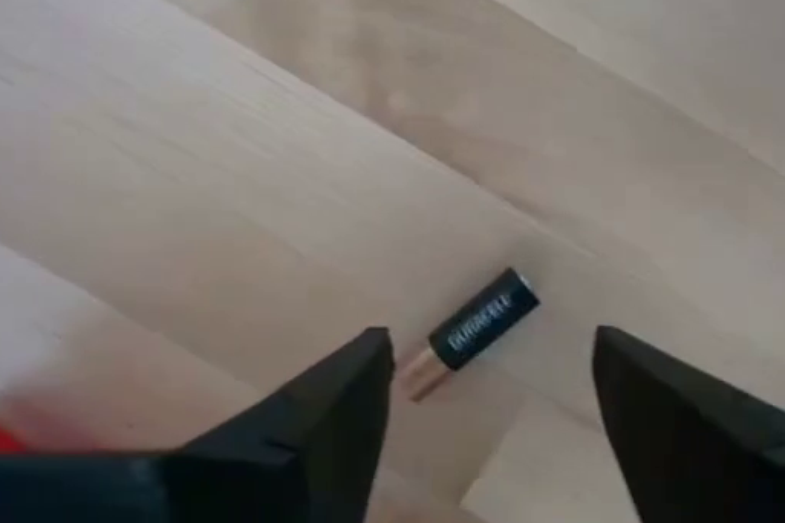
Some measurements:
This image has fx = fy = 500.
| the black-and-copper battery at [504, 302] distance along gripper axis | 1.5 in |
